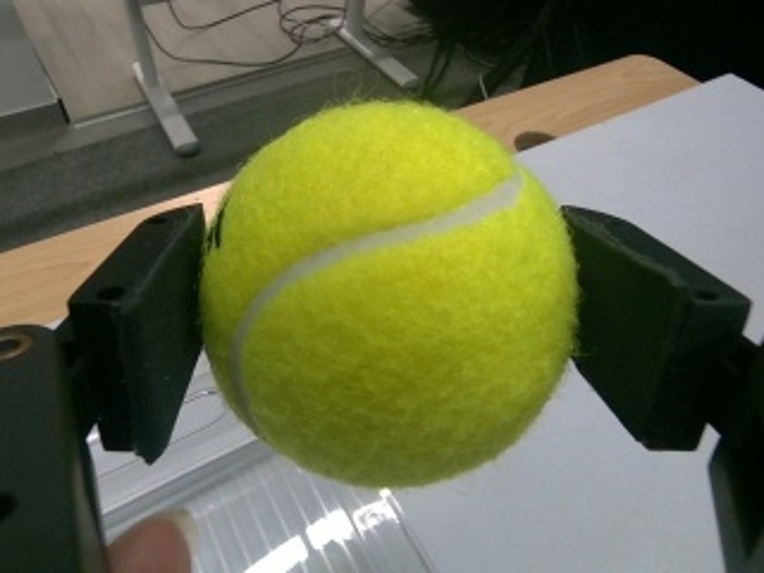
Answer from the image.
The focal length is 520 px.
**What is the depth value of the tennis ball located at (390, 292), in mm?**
76

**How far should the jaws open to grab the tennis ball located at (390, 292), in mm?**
67

